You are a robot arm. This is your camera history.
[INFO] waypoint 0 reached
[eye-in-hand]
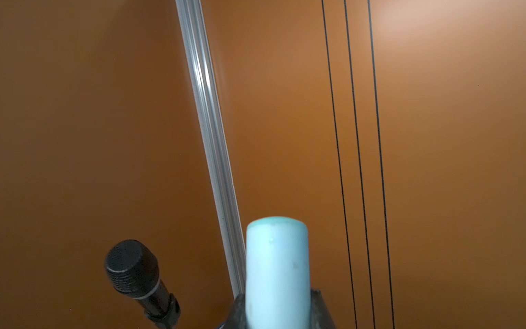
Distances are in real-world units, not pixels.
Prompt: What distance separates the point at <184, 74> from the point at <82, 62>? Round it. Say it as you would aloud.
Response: Twenty centimetres

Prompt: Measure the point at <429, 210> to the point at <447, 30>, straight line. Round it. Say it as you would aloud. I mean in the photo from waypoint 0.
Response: Twenty-three centimetres

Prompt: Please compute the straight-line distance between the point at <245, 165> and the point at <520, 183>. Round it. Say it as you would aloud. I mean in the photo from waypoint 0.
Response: Forty-nine centimetres

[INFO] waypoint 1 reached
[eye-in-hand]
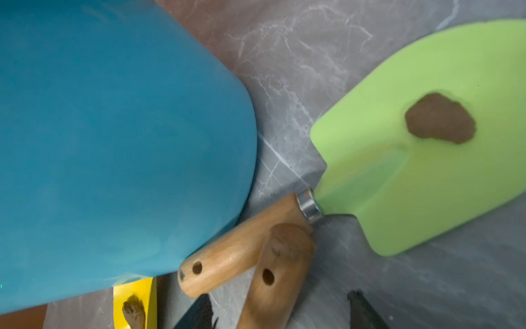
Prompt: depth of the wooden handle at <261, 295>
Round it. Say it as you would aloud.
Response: Ten centimetres

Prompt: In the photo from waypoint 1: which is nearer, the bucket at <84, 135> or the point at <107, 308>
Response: The bucket at <84, 135>

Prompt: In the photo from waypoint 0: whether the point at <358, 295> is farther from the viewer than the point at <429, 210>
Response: Yep

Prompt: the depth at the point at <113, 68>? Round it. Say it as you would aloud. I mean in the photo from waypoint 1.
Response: Nine centimetres

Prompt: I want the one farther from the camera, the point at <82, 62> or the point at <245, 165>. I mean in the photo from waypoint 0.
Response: The point at <245, 165>

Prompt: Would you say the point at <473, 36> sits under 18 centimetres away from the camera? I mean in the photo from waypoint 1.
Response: Yep

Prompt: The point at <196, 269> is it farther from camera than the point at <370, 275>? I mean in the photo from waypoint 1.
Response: Yep

